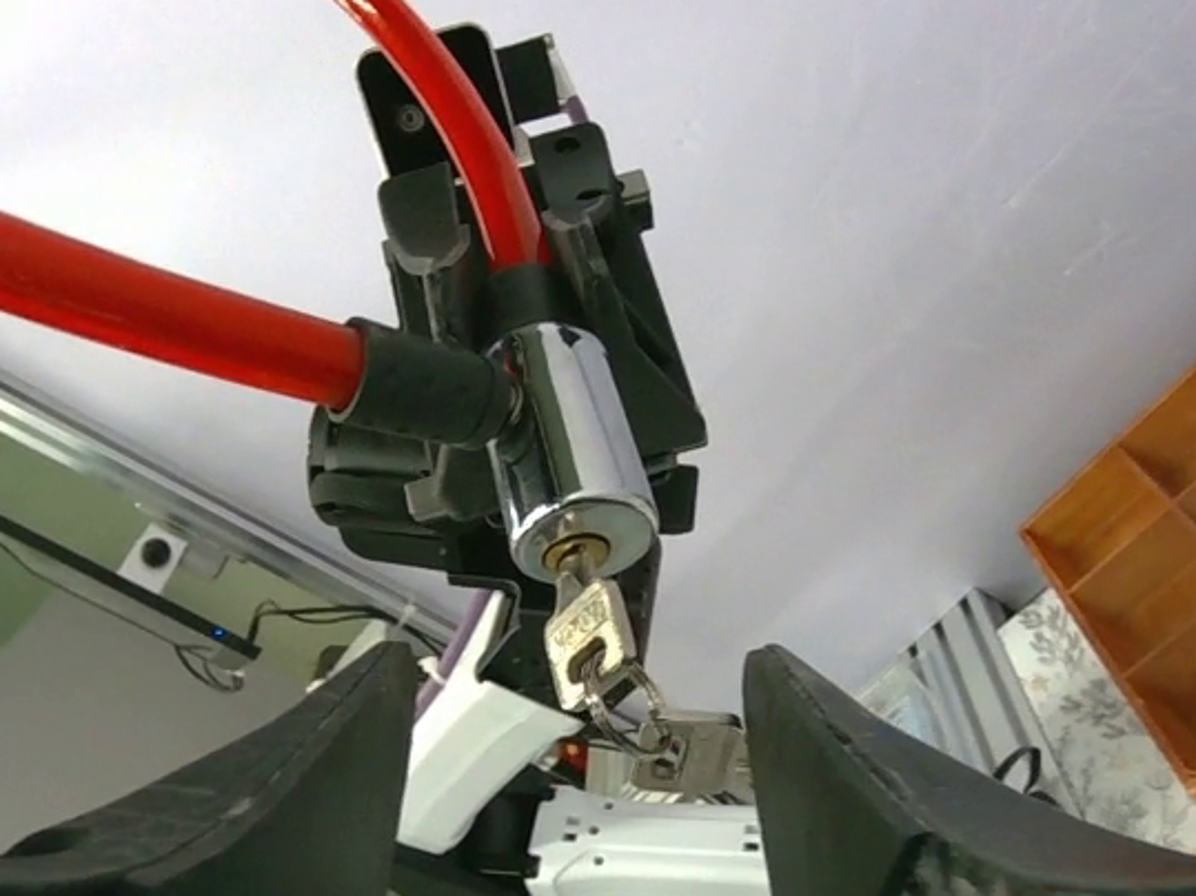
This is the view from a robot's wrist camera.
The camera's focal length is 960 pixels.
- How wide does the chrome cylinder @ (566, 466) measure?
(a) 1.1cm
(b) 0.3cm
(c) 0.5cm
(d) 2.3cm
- d
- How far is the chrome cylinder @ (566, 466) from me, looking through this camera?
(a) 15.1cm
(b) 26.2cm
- a
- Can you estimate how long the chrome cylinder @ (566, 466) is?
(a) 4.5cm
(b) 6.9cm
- a
